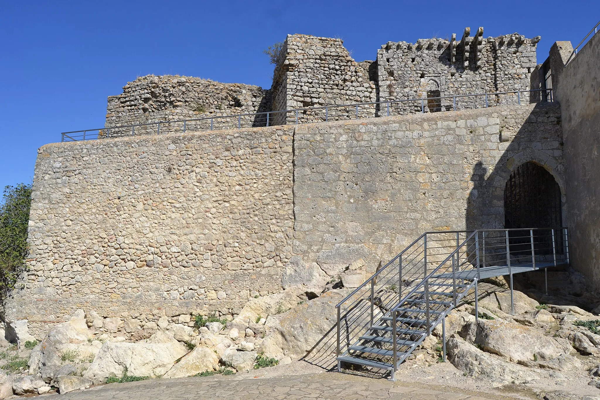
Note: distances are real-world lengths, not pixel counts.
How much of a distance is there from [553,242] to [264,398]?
6974 millimetres

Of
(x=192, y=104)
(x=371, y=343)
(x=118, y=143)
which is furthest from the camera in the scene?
(x=192, y=104)

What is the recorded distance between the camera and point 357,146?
11.2 metres

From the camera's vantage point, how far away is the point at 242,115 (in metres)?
16.2

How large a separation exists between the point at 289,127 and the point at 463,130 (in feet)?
13.3

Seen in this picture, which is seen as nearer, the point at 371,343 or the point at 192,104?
the point at 371,343

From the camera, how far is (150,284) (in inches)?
452

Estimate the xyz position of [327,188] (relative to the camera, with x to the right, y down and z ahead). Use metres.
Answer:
(0.64, -0.27, 11.21)

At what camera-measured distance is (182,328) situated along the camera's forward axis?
10070 mm

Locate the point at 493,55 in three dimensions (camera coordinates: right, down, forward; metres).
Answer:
(6.42, -4.81, 15.92)

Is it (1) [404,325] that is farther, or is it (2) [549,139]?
(2) [549,139]

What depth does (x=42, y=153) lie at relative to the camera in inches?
502

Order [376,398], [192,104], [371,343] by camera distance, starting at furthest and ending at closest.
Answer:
[192,104], [371,343], [376,398]

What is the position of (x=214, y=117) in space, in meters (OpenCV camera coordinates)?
(-2.11, -2.02, 11.78)

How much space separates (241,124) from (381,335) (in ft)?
35.1

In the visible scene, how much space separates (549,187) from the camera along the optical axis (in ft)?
38.2

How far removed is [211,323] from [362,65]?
979cm

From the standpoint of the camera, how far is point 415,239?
34.9 ft

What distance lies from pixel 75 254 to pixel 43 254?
0.87 m

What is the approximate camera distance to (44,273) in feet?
39.4

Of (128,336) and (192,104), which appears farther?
(192,104)

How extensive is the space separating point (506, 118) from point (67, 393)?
34.3ft

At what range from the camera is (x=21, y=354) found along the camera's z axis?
1123 cm
